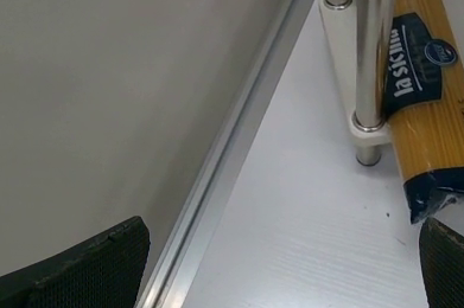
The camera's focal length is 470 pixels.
Compute the distance along the gripper's forward axis from the finger tips to the spaghetti pack at [442, 109].
(A) 20.5 centimeters (B) 37.0 centimeters
A
How far does the spaghetti pack at [442, 109] sit to either side of the jaws?
(A) left 12.3 centimeters (B) right 12.3 centimeters
B
